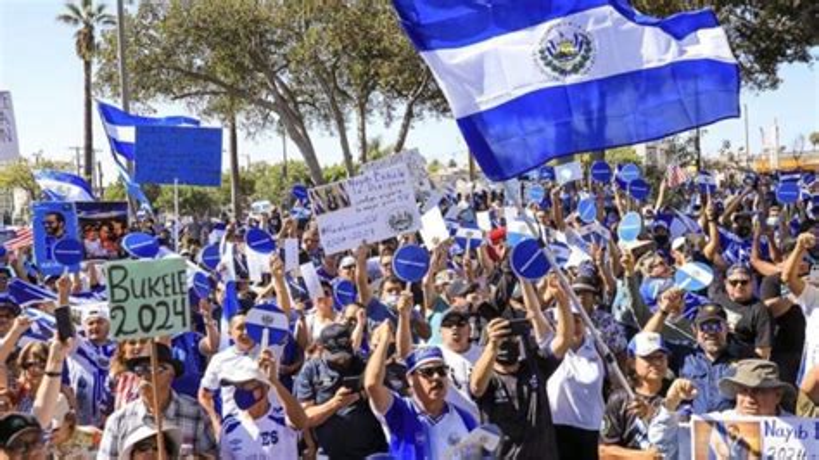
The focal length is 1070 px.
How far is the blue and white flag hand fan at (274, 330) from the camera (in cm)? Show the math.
Edges: (245, 328), (289, 328)
True size ≈ 26.2 cm
Size in pixels = 289 - 245 = 44 px
Distance from the camera = focal length * true size / size in pixels = 1070 * 26.2 / 44 = 637.1 cm
